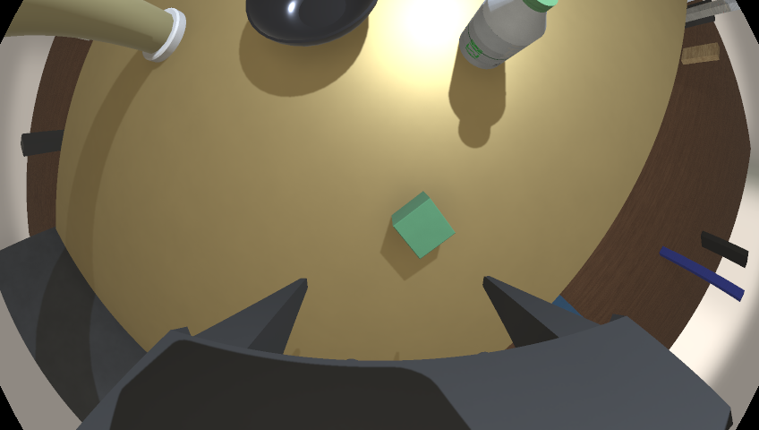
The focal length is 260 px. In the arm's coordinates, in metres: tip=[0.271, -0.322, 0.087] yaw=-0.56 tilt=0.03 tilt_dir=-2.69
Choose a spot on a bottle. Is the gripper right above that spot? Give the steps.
Bottle: at (503, 30)
Where the gripper would land: (390, 215)
Gap right in the image ~ 0.093 m
Gap up in the image ~ 0.186 m
Image right, in the arm's axes = (cos(yaw), sin(yaw)) = (cos(-0.56), sin(-0.56)) = (0.847, -0.531)
Image up, in the arm's axes = (-sin(yaw), cos(yaw)) = (0.531, 0.847)
Move = gap right * image right + gap up * image up = 0.093 * (0.847, -0.531) + 0.186 * (0.531, 0.847) = (0.178, 0.108) m
Target = tip + move = (0.271, -0.322) + (0.178, 0.108) = (0.449, -0.214) m
Length of the move = sqrt(0.178**2 + 0.108**2) = 0.208 m
Lined up (within 0.02 m)? 0.208 >= 0.02, so no
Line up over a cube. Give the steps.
Cube: at (422, 225)
Where the gripper would land: (390, 215)
Gap right in the image ~ 0.030 m
Gap up in the image ~ 0.002 m
Image right, in the arm's axes = (cos(yaw), sin(yaw)) = (cos(-0.56), sin(-0.56)) = (0.847, -0.531)
Image up, in the arm's axes = (-sin(yaw), cos(yaw)) = (0.531, 0.847)
Move = gap right * image right + gap up * image up = 0.030 * (0.847, -0.531) + 0.002 * (0.531, 0.847) = (0.026, -0.014) m
Target = tip + move = (0.271, -0.322) + (0.026, -0.014) = (0.297, -0.336) m
Length of the move = sqrt(0.026**2 + (-0.014)**2) = 0.030 m
Lined up to begin with (within 0.02 m)? 0.030 >= 0.02, so no
